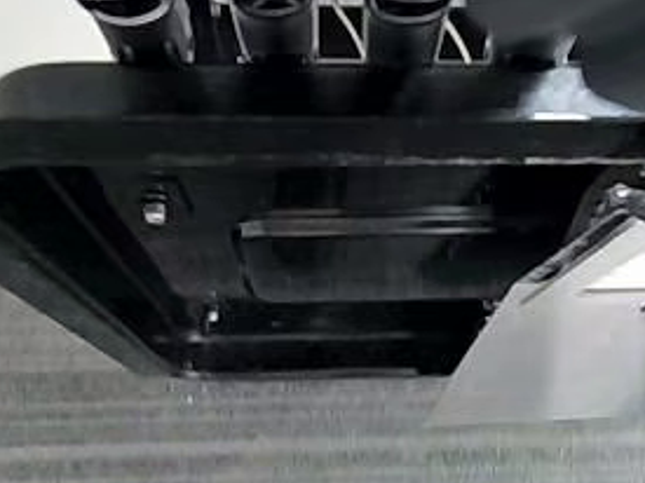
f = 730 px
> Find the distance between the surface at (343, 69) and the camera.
0.122 m
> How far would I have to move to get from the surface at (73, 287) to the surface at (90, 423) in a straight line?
0.511 m
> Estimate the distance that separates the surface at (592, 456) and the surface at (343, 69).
0.630 m
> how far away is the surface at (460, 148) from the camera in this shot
0.123 m
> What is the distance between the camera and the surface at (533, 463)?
0.649 m
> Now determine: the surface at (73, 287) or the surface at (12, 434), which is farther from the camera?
the surface at (12, 434)
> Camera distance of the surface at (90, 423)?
0.666 m
